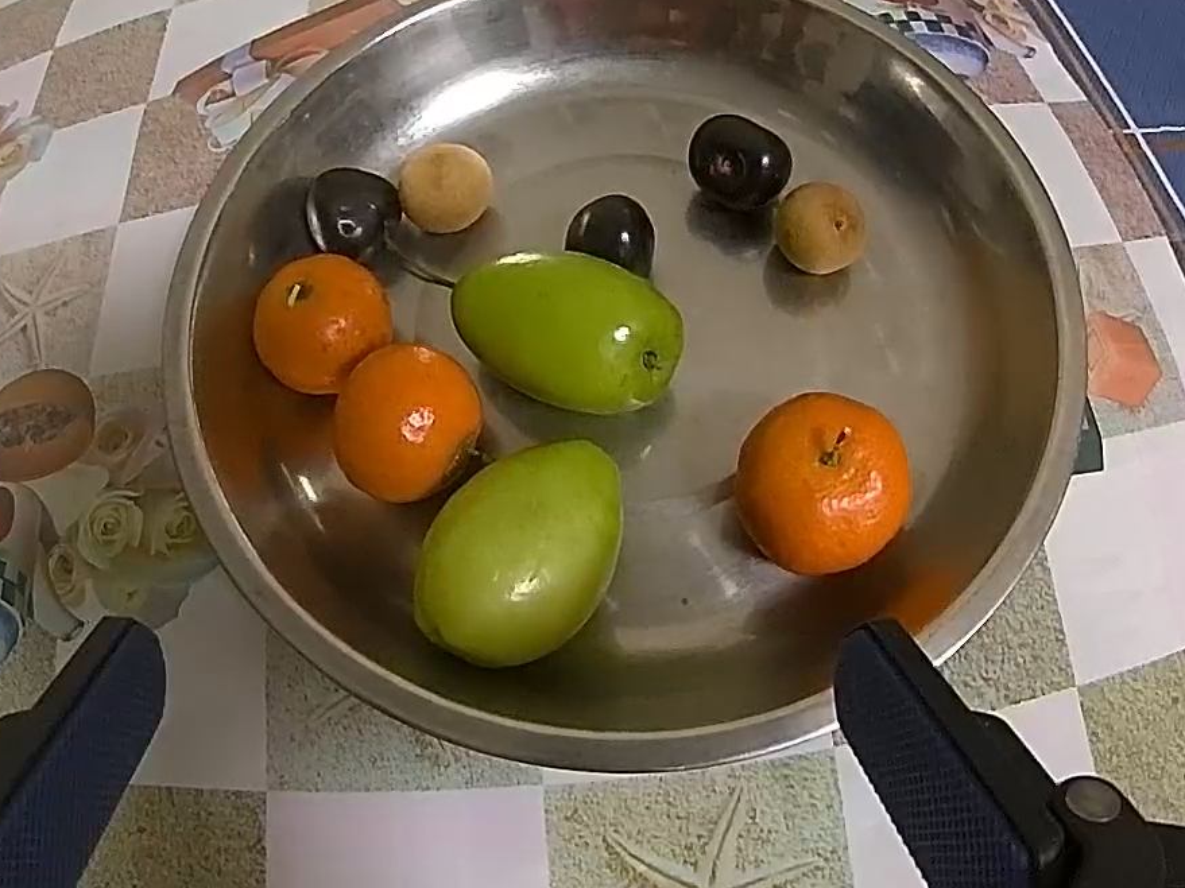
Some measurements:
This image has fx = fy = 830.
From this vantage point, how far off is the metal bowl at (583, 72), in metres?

0.255 metres

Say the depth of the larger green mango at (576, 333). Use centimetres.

18.4 centimetres

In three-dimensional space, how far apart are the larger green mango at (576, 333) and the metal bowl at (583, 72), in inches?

4.6 inches

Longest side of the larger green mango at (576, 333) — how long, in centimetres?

5.6 centimetres

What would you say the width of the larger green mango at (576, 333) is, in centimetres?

3.5 centimetres

